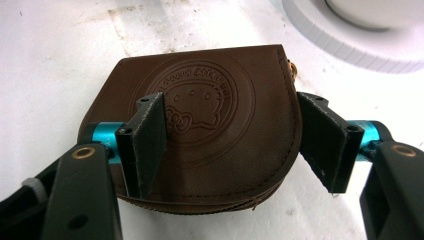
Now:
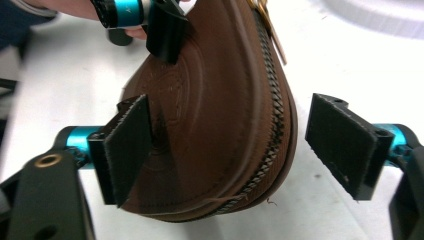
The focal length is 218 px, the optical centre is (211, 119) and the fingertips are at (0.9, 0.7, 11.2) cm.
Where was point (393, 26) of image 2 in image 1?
[334, 47]
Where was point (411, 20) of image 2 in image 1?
[346, 45]
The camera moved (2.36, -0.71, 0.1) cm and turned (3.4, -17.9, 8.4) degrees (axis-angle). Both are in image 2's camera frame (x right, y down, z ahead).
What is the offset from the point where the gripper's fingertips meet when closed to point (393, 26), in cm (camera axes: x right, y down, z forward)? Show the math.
Match in image 1: (334, 47)
Lens distortion: small
Corrected for the turn = (334, 47) rotated by (-3.4, 17.9, -8.4) degrees = (426, 17)
Parallax in x = 426 − 393 = 33 px
Pixels from centre = 426 − 211 = 215 px
Depth = (focal length × move right − pixels from centre × move ahead) ÷ parallax = (218 × 2.36 − 215 × 0.1) ÷ 33 = (514.48 − 21.5) ÷ 33 = 492.98 ÷ 33 = 14.9 cm
Right of the camera = (x − centre x) × depth ÷ focal length = (393 − 211) × 14.9 ÷ 218 = 12.4 cm
Down from the camera = (y − centre y) × depth ÷ focal length = (26 − 119) × 14.9 ÷ 218 = -6.4 cm
Offset = (right, down, depth) − fingertips = (12.4, -6.4, 14.9) − (0.9, 0.7, 11.2) = (11.5, -7.1, 3.7) cm
If I closed now, would that point be between the fingertips? no
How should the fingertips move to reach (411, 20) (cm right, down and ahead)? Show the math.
Match in image 1: (346, 45)
Lens distortion: small
Corrected for the turn = (346, 45) rotated by (-3.4, 17.9, -8.4) degrees = (445, 10)
Parallax in x = 445 − 411 = 34 px
Pixels from centre = 445 − 211 = 234 px
Depth = (focal length × move right − pixels from centre × move ahead) ÷ parallax = (218 × 2.36 − 234 × 0.1) ÷ 34 = (514.48 − 23.4) ÷ 34 = 491.08 ÷ 34 = 14.4 cm
Right of the camera = (x − centre x) × depth ÷ focal length = (411 − 211) × 14.4 ÷ 218 = 13.2 cm
Down from the camera = (y − centre y) × depth ÷ focal length = (20 − 119) × 14.4 ÷ 218 = -6.5 cm
Offset = (right, down, depth) − fingertips = (13.2, -6.5, 14.4) − (0.9, 0.7, 11.2) = (12.3, -7.2, 3.2) cm
If I closed now, would that point be between the fingertips? no
